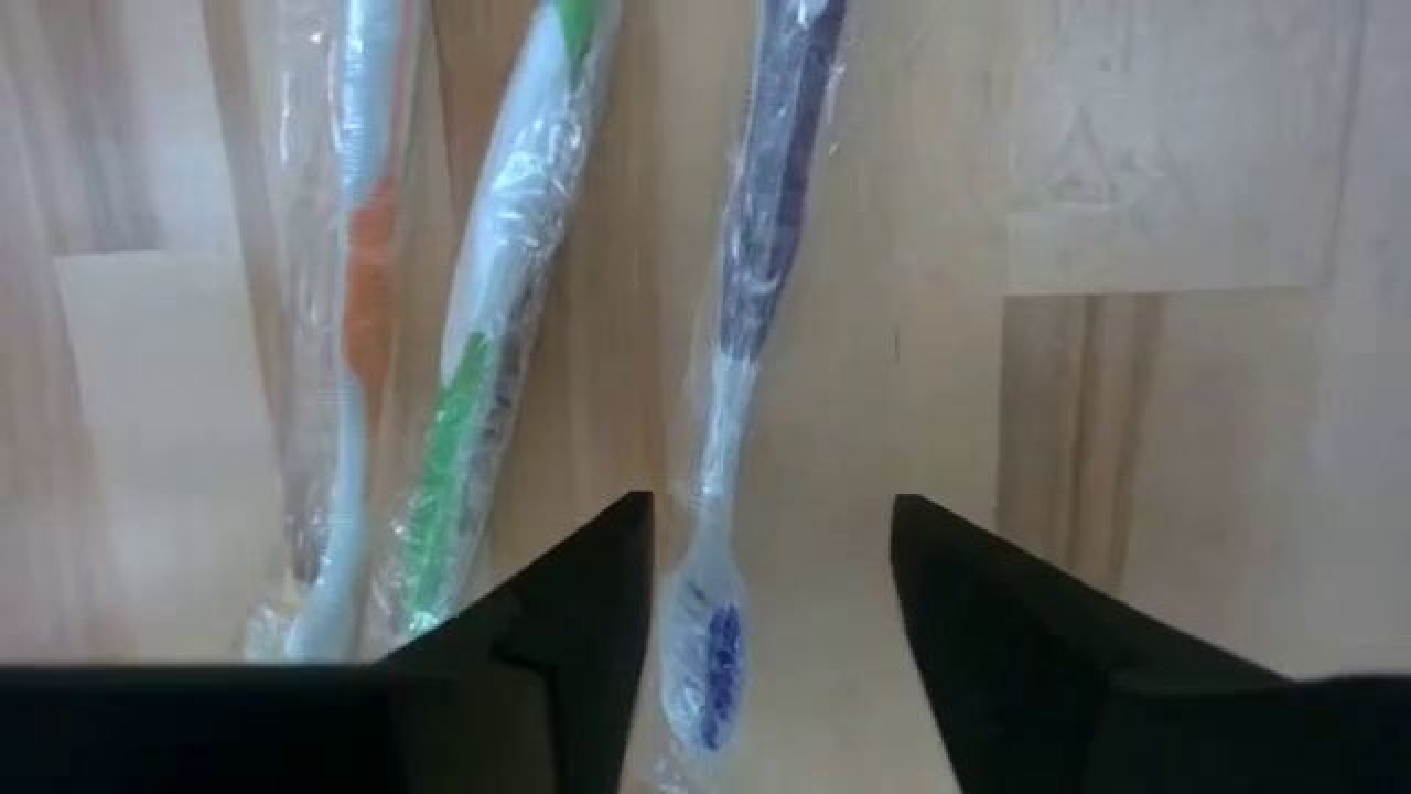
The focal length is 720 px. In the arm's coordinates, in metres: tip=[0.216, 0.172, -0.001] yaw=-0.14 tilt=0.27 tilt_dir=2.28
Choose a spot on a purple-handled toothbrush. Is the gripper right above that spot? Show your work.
Purple-handled toothbrush: at (750, 329)
Spot straight below the gripper: (782, 498)
Error right in the picture ≈ -0.005 m
Error up in the picture ≈ 0.028 m
Picture right, in the arm's axes = (cos(yaw), sin(yaw)) = (cos(-0.14), sin(-0.14)) = (0.990, -0.140)
Picture up, in the arm's axes = (-sin(yaw), cos(yaw)) = (0.140, 0.990)
Move = error right × picture right + error up × picture up = -0.005 × (0.990, -0.140) + 0.028 × (0.140, 0.990) = (-0.001, 0.028) m
Target = tip + move = (0.216, 0.172) + (-0.001, 0.028) = (0.215, 0.200) m
Distance to move = √((-0.001)² + 0.028²) = 0.028 m
Lined up (within 0.02 m)? 0.028 ≥ 0.02, so no
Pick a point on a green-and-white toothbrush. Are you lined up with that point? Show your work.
Green-and-white toothbrush: at (497, 287)
Spot straight below the gripper: (782, 498)
Error right in the picture ≈ -0.045 m
Error up in the picture ≈ 0.034 m
Picture right, in the arm's axes = (cos(yaw), sin(yaw)) = (cos(-0.14), sin(-0.14)) = (0.990, -0.140)
Picture up, in the arm's axes = (-sin(yaw), cos(yaw)) = (0.140, 0.990)
Move = error right × picture right + error up × picture up = -0.045 × (0.990, -0.140) + 0.034 × (0.140, 0.990) = (-0.040, 0.040) m
Target = tip + move = (0.216, 0.172) + (-0.040, 0.040) = (0.176, 0.212) m
Distance to move = √((-0.040)² + 0.040²) = 0.057 m
Lined up (within 0.02 m)? 0.057 ≥ 0.02, so no
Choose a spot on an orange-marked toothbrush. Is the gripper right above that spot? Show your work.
Orange-marked toothbrush: at (367, 309)
Spot straight below the gripper: (782, 498)
Error right in the picture ≈ -0.073 m
Error up in the picture ≈ 0.030 m
Picture right, in the arm's axes = (cos(yaw), sin(yaw)) = (cos(-0.14), sin(-0.14)) = (0.990, -0.140)
Picture up, in the arm's axes = (-sin(yaw), cos(yaw)) = (0.140, 0.990)
Move = error right × picture right + error up × picture up = -0.073 × (0.990, -0.140) + 0.030 × (0.140, 0.990) = (-0.068, 0.040) m
Target = tip + move = (0.216, 0.172) + (-0.068, 0.040) = (0.148, 0.212) m
Distance to move = √((-0.068)² + 0.040²) = 0.079 m
Lined up (within 0.02 m)? 0.079 ≥ 0.02, so no
